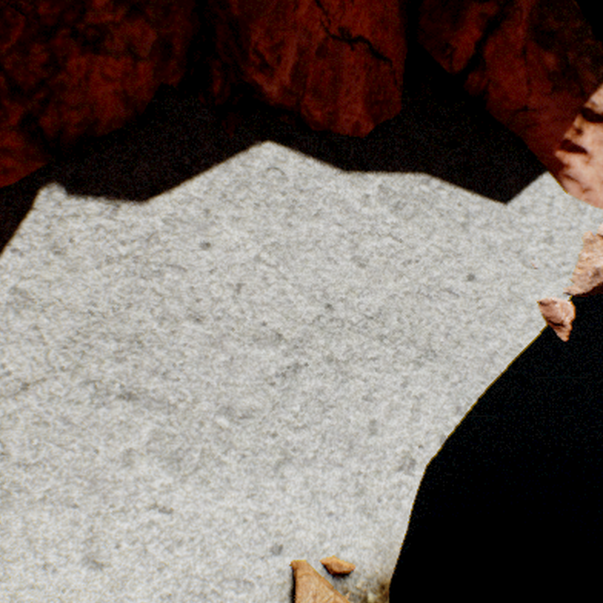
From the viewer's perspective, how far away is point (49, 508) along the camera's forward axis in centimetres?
660

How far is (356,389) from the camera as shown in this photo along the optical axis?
8.03 metres

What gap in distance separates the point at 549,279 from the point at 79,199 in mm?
8971

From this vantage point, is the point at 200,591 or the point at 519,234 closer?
the point at 200,591

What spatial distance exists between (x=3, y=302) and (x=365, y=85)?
24.5ft

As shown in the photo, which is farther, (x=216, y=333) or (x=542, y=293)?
(x=542, y=293)

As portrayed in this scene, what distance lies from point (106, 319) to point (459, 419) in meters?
5.96

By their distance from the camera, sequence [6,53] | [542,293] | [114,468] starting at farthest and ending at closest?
1. [542,293]
2. [6,53]
3. [114,468]

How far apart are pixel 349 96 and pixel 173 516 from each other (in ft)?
26.3

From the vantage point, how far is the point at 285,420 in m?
7.55

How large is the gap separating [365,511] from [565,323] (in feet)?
17.8

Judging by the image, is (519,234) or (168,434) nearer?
(168,434)

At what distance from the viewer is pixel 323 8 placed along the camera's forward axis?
9497 mm

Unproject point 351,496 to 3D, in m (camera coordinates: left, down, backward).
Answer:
(-0.78, 2.97, -7.29)

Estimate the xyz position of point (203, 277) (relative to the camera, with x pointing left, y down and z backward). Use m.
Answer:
(1.54, -0.36, -8.15)

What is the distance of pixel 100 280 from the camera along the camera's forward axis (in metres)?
7.92

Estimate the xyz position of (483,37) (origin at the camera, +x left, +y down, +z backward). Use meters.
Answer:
(-4.15, -5.91, -11.06)

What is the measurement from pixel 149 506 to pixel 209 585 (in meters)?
1.30

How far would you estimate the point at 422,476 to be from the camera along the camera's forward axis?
7.71m

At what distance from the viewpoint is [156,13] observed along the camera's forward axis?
888 cm

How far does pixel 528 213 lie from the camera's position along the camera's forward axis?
10.4m

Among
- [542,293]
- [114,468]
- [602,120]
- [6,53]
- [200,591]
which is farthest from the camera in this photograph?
[602,120]

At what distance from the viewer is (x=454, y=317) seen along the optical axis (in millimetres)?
9031
